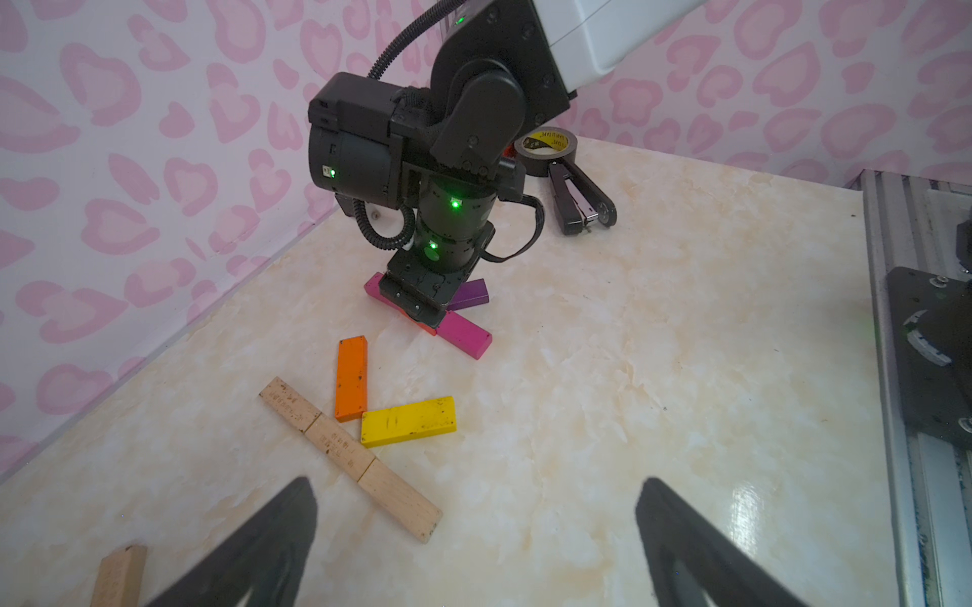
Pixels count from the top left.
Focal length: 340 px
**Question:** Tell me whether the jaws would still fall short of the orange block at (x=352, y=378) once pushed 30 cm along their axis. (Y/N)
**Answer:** N

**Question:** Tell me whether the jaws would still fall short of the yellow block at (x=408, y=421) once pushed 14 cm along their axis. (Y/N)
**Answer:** Y

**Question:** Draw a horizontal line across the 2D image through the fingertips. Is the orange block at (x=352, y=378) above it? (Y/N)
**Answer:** Y

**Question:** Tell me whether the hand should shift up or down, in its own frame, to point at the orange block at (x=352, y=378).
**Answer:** down

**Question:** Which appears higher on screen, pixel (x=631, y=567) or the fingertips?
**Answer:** the fingertips

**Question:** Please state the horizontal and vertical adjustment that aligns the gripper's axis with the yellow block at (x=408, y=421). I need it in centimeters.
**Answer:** left 6.5 and down 15.6

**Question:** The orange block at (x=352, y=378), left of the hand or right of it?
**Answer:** left

